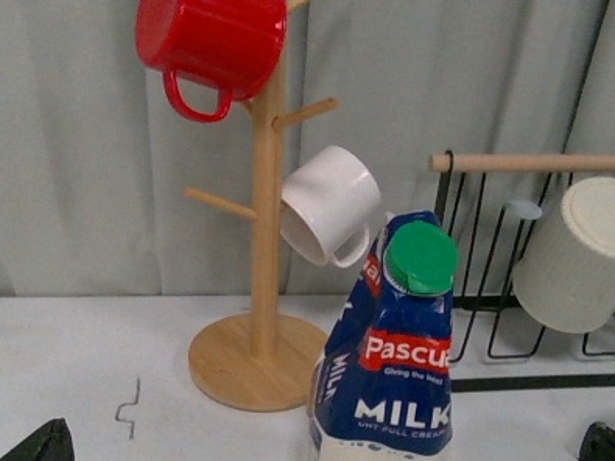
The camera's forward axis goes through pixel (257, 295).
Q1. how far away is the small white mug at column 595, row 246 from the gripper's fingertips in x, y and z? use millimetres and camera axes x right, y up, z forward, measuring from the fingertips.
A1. (213, 54, 305)

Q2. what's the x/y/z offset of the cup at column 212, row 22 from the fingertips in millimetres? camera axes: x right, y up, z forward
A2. (-34, 173, 241)

